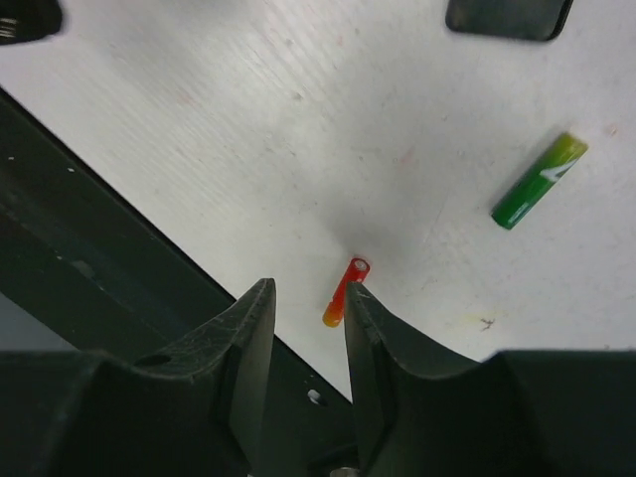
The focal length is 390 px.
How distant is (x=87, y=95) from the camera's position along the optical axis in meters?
0.179

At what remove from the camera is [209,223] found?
0.204m

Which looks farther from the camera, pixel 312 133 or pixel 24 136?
pixel 24 136

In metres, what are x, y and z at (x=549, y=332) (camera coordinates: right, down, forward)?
(0.122, 0.050, 0.202)

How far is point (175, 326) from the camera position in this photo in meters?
0.251

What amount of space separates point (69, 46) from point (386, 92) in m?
0.138

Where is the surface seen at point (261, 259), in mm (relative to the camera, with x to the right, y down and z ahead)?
(-29, 12, 211)

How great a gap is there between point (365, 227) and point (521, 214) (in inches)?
2.66

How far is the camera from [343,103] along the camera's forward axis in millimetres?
161

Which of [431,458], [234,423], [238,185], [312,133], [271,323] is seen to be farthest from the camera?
[238,185]

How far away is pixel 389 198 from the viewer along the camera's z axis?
17.9 centimetres

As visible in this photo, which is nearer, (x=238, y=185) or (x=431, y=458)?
(x=431, y=458)

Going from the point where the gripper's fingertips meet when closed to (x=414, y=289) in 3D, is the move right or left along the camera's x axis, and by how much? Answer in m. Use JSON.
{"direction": "right", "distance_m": 0.054}

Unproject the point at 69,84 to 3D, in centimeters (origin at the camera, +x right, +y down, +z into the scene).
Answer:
(-11.4, -7.0, 17.8)

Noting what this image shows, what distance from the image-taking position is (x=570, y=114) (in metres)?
0.147

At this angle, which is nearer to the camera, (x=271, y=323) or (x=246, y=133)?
(x=271, y=323)

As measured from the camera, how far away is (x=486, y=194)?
0.556 feet

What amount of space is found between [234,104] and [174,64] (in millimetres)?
30

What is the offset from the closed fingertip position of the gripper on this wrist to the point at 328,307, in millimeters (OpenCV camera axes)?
(10, 20, 69)

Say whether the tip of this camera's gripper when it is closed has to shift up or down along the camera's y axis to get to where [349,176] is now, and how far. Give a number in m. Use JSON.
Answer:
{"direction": "up", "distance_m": 0.046}

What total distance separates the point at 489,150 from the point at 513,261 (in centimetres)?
5.8

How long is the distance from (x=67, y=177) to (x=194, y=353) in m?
0.177

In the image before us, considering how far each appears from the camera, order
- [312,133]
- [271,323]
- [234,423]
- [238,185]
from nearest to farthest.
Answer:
[234,423] → [271,323] → [312,133] → [238,185]

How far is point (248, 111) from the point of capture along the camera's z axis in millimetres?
170

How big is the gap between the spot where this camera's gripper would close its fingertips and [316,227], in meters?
0.051

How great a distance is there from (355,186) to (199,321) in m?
0.136

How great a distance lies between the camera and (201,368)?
0.063 m
